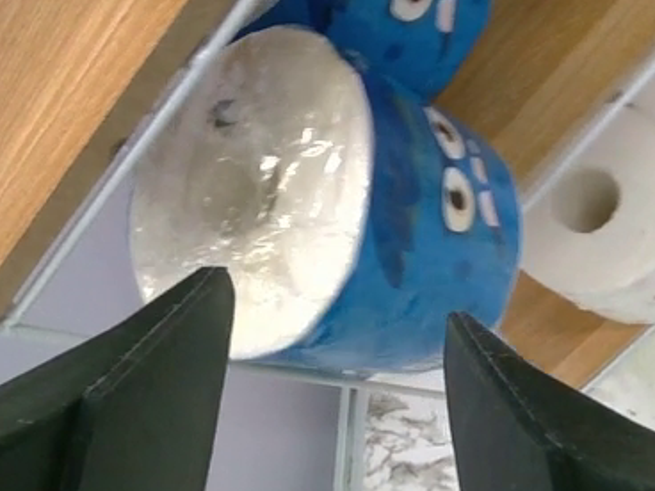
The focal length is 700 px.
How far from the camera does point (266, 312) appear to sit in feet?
0.666

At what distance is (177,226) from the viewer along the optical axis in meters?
0.238

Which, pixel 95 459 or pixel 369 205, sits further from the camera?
pixel 369 205

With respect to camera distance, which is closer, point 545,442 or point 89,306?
point 545,442

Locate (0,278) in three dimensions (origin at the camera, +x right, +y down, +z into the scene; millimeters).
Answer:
(-83, 8, 179)

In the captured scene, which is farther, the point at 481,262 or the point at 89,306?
the point at 89,306

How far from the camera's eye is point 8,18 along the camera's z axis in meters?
0.211

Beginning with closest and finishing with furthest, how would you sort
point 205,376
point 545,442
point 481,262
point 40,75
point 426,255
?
point 545,442 → point 205,376 → point 40,75 → point 426,255 → point 481,262

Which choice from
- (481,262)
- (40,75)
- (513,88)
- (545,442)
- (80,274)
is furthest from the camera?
(80,274)

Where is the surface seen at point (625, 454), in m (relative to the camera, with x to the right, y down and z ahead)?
(0.031, 0.022, 0.071)

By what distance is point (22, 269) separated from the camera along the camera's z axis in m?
0.181

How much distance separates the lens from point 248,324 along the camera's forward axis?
20.6cm

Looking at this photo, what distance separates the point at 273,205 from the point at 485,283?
8.2 cm

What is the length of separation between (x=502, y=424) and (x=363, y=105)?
0.124 meters

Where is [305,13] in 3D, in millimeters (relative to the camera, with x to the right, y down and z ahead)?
(-8, -82, 245)

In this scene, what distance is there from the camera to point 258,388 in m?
0.579

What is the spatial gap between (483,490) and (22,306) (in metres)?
0.135

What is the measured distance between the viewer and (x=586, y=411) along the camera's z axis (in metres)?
0.088

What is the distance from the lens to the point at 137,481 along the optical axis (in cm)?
10.2

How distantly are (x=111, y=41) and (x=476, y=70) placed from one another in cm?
17.7

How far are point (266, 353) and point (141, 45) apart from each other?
90mm

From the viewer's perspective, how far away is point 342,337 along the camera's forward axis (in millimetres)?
204

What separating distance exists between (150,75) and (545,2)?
0.189 metres
